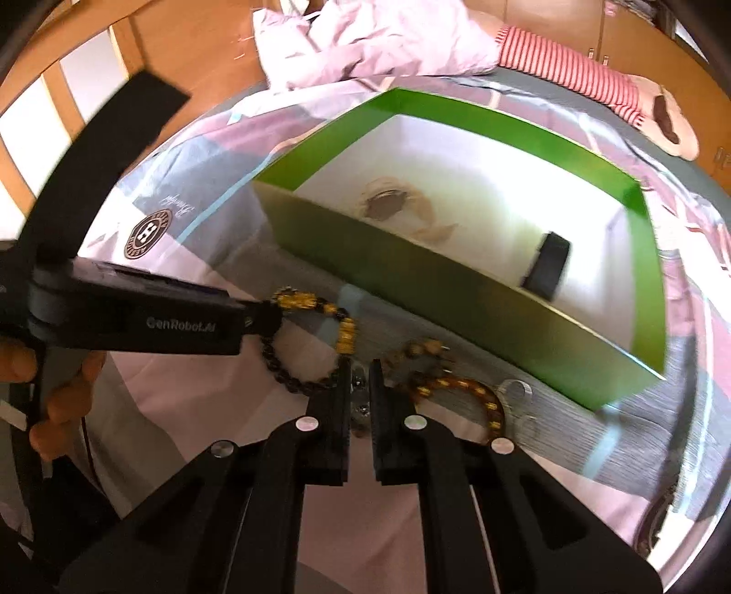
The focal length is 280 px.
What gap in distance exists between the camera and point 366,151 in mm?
261

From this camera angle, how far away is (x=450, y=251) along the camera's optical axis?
0.21 metres

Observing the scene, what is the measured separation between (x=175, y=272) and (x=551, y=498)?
0.998ft

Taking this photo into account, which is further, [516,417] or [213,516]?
[516,417]

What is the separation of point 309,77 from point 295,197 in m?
0.43

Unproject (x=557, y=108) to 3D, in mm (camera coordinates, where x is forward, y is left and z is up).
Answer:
(372, -405, 390)

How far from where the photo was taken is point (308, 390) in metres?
0.17

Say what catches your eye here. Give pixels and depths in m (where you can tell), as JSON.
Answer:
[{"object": "green box", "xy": [411, 273], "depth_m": 0.147}, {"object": "crumpled pink quilt", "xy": [365, 41]}, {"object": "amber bead bracelet", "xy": [465, 392]}, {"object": "striped pillow", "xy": [570, 68]}, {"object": "black-and-gold bead bracelet", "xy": [319, 320]}]

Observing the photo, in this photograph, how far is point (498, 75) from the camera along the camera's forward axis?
51.0cm

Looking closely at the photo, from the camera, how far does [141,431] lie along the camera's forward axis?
5.96 inches

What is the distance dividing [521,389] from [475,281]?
0.09m

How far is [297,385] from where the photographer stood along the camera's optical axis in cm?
16.7

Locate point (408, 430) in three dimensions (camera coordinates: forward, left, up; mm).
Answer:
(75, -14, -39)

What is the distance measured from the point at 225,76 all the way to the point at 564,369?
72.2 cm

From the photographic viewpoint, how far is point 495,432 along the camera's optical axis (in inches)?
5.50

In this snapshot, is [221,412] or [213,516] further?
[221,412]

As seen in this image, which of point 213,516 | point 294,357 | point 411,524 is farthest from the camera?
point 294,357

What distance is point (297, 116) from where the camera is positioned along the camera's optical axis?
0.36 m
